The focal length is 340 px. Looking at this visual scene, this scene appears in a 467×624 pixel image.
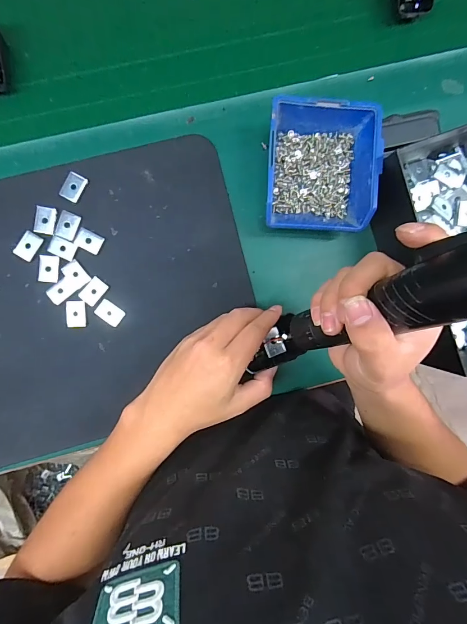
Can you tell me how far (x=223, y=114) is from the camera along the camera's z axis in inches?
15.16

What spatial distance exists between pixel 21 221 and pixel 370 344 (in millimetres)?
369

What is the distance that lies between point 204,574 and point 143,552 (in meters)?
0.041

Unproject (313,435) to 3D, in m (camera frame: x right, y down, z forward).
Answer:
(0.072, 0.111, 0.307)

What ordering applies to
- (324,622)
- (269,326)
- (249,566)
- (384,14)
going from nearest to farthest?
1. (324,622)
2. (249,566)
3. (269,326)
4. (384,14)

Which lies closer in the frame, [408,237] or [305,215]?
[408,237]

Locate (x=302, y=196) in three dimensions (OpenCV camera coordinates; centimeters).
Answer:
(7.9, -13.1, 38.9)

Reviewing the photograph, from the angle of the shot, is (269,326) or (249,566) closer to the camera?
(249,566)

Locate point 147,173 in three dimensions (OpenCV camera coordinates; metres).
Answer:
(-0.096, -0.153, 0.380)

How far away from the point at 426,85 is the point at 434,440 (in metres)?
0.396

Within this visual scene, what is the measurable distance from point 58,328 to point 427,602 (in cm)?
37.4

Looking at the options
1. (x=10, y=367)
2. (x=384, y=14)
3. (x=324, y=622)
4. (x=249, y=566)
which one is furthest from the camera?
(x=384, y=14)

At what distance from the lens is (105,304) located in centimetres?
37.7

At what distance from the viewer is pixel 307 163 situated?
387 mm

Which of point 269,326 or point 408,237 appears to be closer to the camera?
point 408,237

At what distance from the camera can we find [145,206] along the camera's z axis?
381mm

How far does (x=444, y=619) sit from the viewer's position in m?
0.161

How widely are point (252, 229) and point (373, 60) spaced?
0.941ft

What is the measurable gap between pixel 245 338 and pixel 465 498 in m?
0.198

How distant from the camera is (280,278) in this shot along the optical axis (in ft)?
1.332

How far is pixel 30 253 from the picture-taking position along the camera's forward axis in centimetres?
36.9

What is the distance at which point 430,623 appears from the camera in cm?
16.1

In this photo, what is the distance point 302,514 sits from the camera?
8.63 inches
